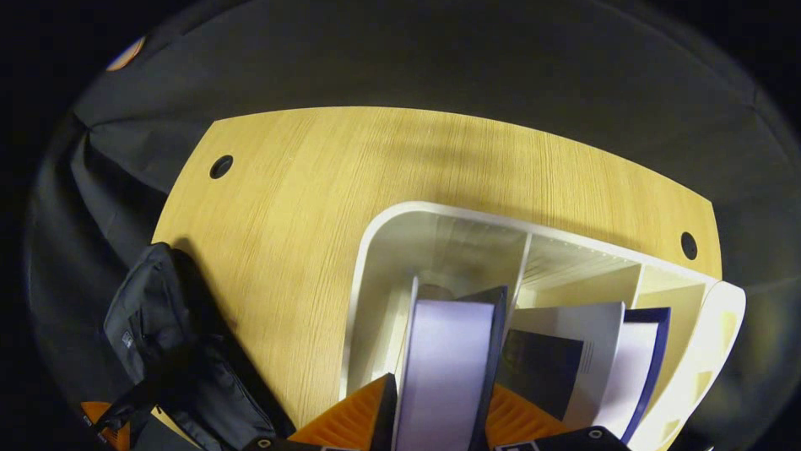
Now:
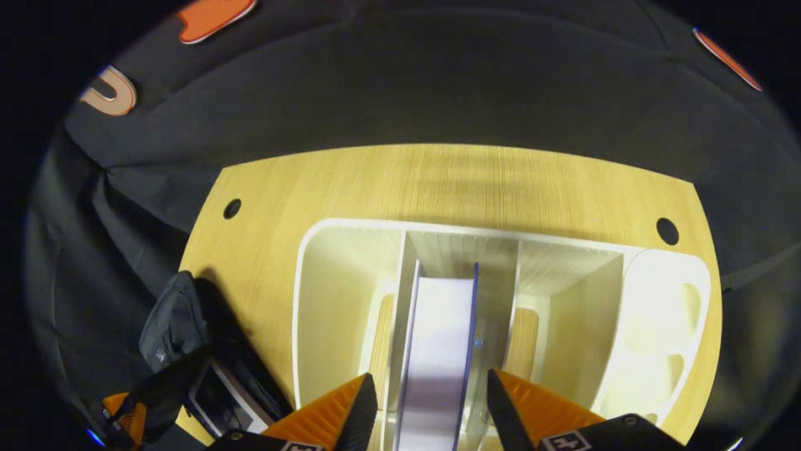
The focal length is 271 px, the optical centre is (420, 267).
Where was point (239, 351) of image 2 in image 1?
[225, 350]
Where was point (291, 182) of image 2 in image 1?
[298, 141]
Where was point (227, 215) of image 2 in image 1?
[214, 174]
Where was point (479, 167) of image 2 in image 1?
[525, 152]
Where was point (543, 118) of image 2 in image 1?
[608, 117]
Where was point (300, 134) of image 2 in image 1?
[321, 87]
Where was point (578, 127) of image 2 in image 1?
[635, 134]
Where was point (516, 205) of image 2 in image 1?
[561, 199]
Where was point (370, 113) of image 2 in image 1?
[419, 72]
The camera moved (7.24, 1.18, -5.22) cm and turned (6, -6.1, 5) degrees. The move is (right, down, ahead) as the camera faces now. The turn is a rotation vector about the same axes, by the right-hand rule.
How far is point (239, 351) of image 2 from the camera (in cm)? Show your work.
In image 1: (225, 350)
Lens distortion: too large to triangulate
Depth by eye ≈ 34.1 cm
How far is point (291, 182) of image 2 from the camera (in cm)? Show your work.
In image 1: (298, 141)
Lens distortion: too large to triangulate
Depth by eye ≈ 44.5 cm
